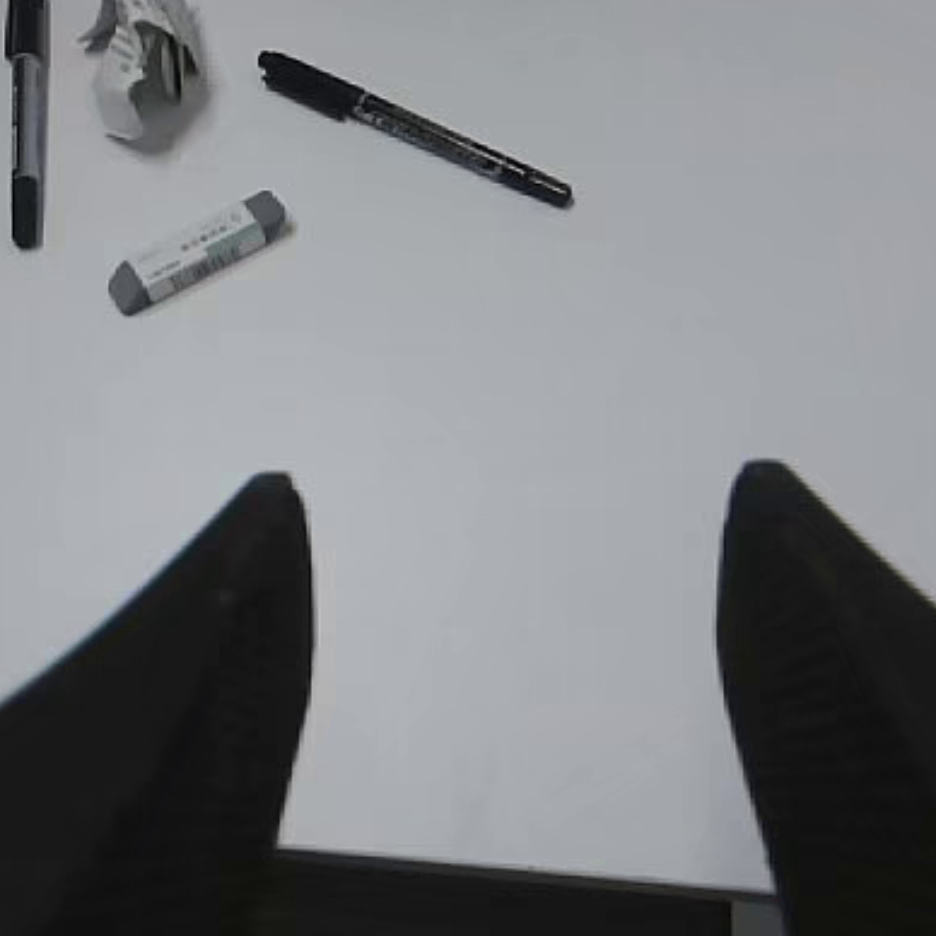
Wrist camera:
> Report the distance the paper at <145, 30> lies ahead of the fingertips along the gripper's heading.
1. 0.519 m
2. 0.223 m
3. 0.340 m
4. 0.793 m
3
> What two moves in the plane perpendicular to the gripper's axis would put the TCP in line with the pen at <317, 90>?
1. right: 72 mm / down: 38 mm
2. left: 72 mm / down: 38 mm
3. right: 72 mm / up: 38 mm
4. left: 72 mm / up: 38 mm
2
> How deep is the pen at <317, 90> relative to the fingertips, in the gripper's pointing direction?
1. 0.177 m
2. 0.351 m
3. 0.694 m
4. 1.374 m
2
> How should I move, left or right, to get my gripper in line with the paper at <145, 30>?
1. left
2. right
1
